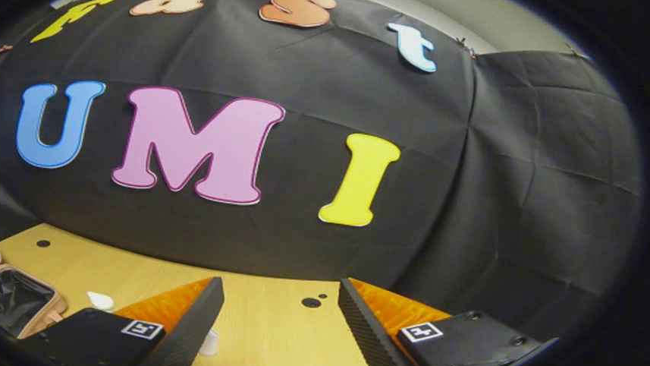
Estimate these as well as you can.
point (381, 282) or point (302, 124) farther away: Point (381, 282).
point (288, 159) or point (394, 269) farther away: Point (394, 269).
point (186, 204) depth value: 18.3 inches.
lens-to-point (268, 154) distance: 19.6 inches.
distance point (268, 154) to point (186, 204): 9.3 inches.
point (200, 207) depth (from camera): 18.9 inches.
